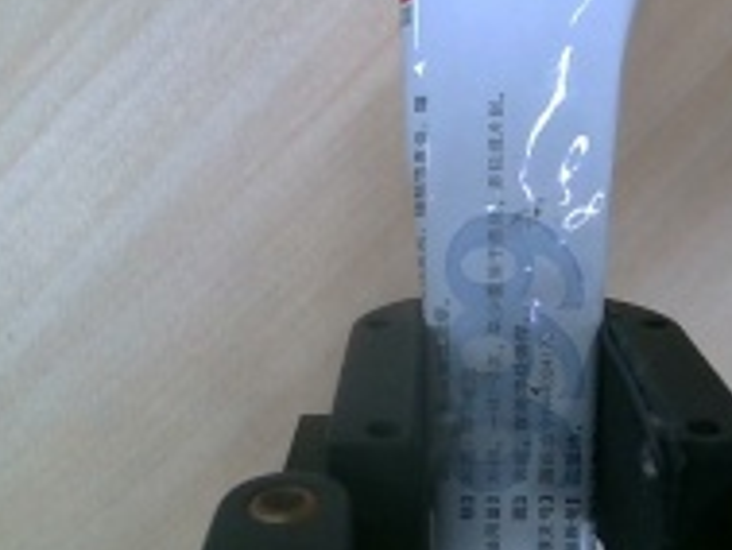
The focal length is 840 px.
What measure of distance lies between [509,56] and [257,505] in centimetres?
5.1

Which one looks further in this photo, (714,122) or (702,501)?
(714,122)

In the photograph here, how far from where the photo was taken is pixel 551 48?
0.286 feet

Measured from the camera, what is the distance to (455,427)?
94mm

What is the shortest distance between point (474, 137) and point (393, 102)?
0.067 m

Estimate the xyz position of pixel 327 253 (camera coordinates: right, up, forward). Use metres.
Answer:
(-0.007, 0.004, 0.155)

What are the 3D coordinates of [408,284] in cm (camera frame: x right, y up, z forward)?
(0.8, -0.2, 15.6)

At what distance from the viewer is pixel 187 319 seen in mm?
155

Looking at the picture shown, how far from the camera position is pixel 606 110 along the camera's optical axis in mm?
87

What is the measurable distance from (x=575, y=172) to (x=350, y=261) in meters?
0.071

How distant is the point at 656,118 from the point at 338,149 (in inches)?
2.36

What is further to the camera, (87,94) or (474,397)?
(87,94)

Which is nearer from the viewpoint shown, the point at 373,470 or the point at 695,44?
the point at 373,470

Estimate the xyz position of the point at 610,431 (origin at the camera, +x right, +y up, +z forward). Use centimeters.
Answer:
(2.6, -1.7, 8.9)

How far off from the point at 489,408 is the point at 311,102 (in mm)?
78

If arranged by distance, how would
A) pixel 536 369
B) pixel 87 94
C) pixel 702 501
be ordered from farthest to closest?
1. pixel 87 94
2. pixel 536 369
3. pixel 702 501

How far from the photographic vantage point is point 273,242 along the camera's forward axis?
15.4cm

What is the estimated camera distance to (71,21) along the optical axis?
149 millimetres

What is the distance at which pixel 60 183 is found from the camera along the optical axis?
0.496 feet

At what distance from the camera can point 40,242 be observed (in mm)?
152

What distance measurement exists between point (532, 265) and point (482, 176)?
0.037ft

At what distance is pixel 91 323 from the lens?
0.154 metres

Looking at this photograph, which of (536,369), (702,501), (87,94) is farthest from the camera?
(87,94)
